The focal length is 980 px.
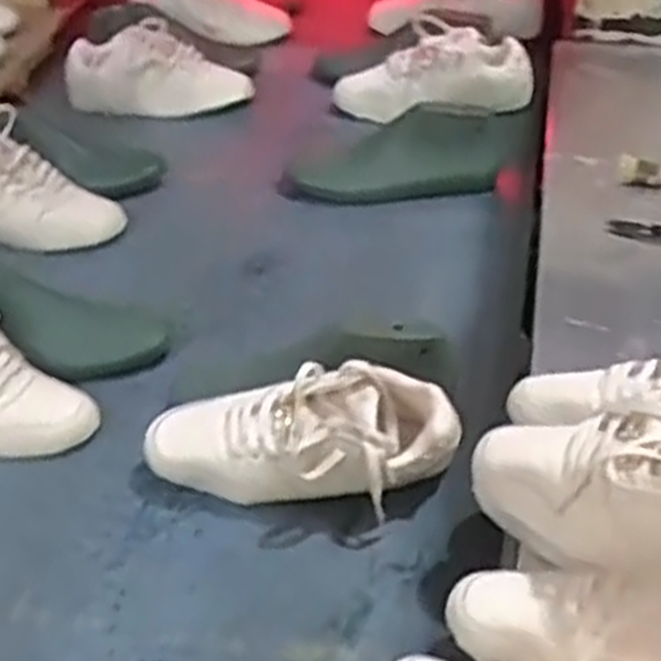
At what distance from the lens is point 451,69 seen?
125.5 centimetres

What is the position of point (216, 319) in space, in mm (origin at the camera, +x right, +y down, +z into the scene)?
(-122, -12, 1047)

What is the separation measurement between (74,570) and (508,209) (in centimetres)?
68.0

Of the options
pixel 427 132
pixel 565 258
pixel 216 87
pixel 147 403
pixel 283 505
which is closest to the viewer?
pixel 283 505

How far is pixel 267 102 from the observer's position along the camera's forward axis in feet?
4.513

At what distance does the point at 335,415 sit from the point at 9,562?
290 mm

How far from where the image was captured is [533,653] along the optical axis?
626mm

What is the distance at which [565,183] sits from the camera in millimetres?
1115

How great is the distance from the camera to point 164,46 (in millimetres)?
1315

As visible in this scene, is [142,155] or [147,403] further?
[142,155]

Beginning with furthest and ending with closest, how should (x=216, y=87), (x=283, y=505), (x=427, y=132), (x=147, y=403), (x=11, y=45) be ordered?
1. (x=11, y=45)
2. (x=216, y=87)
3. (x=427, y=132)
4. (x=147, y=403)
5. (x=283, y=505)

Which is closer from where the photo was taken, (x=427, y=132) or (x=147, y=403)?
(x=147, y=403)

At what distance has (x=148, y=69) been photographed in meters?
1.278

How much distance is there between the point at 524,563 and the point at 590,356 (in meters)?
0.276

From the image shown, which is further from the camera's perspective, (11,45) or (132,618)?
(11,45)

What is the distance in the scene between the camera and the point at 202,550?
780mm

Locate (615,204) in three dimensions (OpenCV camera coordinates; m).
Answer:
(0.317, -0.140, 1.114)

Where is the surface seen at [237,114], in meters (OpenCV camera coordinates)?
(-0.126, -0.291, 1.330)

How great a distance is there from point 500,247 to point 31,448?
59.3cm

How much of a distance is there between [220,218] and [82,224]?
15.7cm

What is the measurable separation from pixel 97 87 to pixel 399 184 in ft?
1.498

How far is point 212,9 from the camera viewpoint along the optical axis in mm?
1455

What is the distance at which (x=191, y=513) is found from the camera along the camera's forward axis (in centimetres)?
80.5
